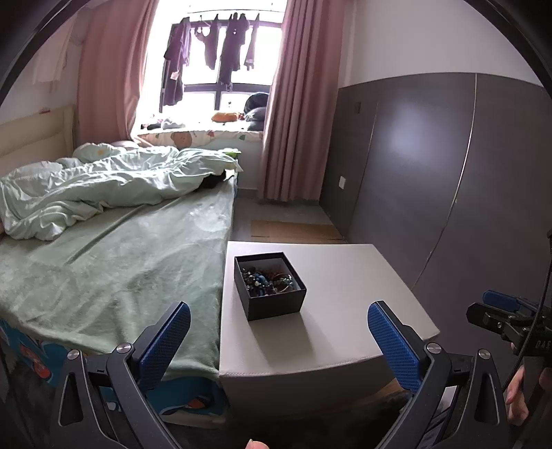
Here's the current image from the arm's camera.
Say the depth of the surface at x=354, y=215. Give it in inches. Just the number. 55.2
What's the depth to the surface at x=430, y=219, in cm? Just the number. 73.2
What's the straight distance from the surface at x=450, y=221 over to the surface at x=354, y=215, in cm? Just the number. 79.8
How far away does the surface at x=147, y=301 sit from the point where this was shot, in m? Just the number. 0.344
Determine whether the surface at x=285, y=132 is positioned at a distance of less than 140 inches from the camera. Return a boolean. True
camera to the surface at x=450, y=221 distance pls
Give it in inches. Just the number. 24.5
